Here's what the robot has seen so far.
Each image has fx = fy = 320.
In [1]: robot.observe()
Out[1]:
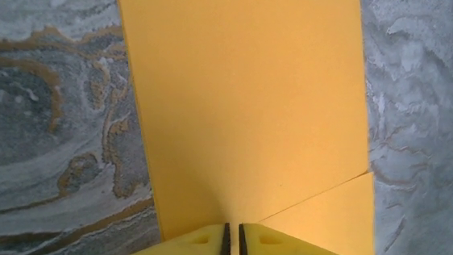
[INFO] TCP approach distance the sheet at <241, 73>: 2.3 centimeters
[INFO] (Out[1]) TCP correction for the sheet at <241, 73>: Right 0.2 centimeters / up 4.4 centimeters
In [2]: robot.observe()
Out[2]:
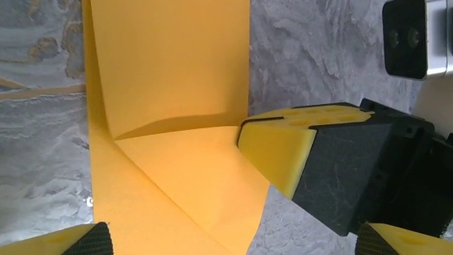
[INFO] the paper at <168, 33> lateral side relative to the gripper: Left
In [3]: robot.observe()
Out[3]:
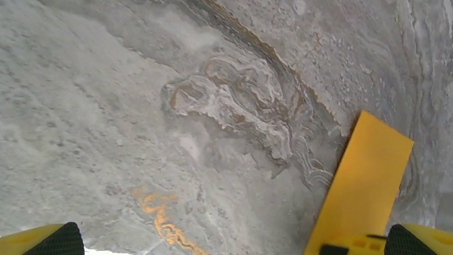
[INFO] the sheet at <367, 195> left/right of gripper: Right
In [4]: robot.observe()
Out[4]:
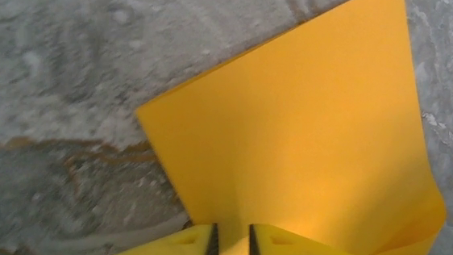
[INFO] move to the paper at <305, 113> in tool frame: Right 2.2 centimeters / up 3.2 centimeters / forward 2.1 centimeters
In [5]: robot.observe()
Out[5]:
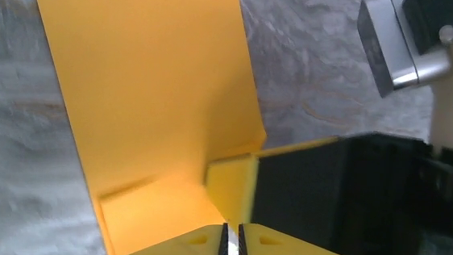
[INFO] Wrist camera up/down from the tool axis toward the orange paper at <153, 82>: Up
